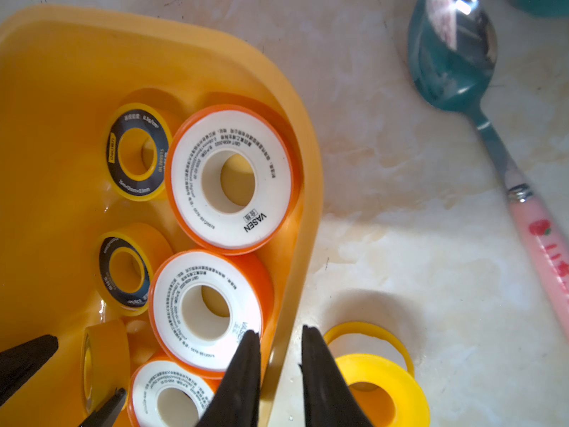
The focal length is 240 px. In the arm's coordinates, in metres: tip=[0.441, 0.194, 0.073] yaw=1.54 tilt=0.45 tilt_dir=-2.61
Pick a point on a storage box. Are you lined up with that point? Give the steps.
Storage box: pixel (40, 110)
Going straight down, the gripper lands at: (283, 343)
Gap right in the picture ≈ -0.135 m
Gap up in the picture ≈ 0.094 m
Picture right, in the arm's axes = (cos(yaw), sin(yaw)) = (cos(1.54), sin(1.54)) = (0.031, 1.000)
Picture up, in the arm's axes = (-sin(yaw), cos(yaw)) = (-1.000, 0.031)
Move = gap right * picture right + gap up * picture up = -0.135 * (0.031, 1.000) + 0.094 * (-1.000, 0.031) = (-0.098, -0.132) m
Target = tip + move = (0.441, 0.194) + (-0.098, -0.132) = (0.343, 0.062) m
Distance to move = sqrt((-0.098)^2 + (-0.132)^2) = 0.164 m
Lined up (within 0.02 m)? 0.164 >= 0.02, so no
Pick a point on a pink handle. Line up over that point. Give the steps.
Pink handle: pixel (552, 260)
Going straight down, the gripper lands at: (283, 343)
Gap right in the picture ≈ 0.114 m
Gap up in the picture ≈ 0.028 m
Picture right, in the arm's axes = (cos(yaw), sin(yaw)) = (cos(1.54), sin(1.54)) = (0.031, 1.000)
Picture up, in the arm's axes = (-sin(yaw), cos(yaw)) = (-1.000, 0.031)
Move = gap right * picture right + gap up * picture up = 0.114 * (0.031, 1.000) + 0.028 * (-1.000, 0.031) = (-0.024, 0.115) m
Target = tip + move = (0.441, 0.194) + (-0.024, 0.115) = (0.417, 0.309) m
Distance to move = sqrt((-0.024)^2 + 0.115^2) = 0.117 m
Lined up before the move (within 0.02 m)? 0.117 >= 0.02, so no
